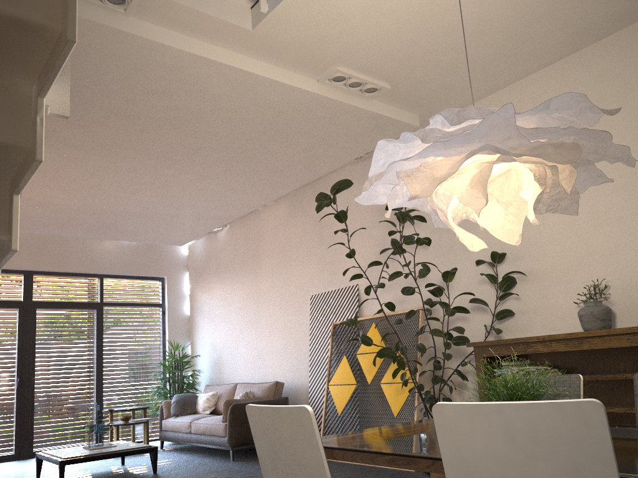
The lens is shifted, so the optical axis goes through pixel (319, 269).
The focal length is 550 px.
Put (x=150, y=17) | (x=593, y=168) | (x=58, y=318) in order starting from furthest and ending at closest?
1. (x=58, y=318)
2. (x=150, y=17)
3. (x=593, y=168)

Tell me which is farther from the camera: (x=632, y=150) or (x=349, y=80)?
(x=349, y=80)

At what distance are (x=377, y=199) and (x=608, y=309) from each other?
2725 millimetres

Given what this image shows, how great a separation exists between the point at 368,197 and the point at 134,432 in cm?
810

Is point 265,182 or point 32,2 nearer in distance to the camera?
point 32,2

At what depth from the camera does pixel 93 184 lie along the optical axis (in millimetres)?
6689

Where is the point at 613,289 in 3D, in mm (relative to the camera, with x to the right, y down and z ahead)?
(2334, 157, 4375)

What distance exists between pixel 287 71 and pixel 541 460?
4.06m

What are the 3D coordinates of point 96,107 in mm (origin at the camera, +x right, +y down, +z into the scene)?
(-1946, -1421, 4835)

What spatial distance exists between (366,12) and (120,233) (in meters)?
6.22

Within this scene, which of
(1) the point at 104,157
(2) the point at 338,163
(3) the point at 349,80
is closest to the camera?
(3) the point at 349,80

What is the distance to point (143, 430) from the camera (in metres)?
8.76

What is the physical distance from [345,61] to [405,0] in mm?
842

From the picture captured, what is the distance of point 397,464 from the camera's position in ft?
6.61

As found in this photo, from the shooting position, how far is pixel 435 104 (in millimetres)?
5497

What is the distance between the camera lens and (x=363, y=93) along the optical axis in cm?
513

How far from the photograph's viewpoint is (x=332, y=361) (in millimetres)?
6762

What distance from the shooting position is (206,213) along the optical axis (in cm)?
817

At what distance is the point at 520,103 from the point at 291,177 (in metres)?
2.89

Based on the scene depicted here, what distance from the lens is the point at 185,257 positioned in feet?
34.5

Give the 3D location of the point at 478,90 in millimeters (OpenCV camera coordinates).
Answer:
(1523, -1712, 5278)

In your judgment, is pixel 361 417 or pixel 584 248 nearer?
pixel 584 248

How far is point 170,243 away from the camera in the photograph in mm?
9804
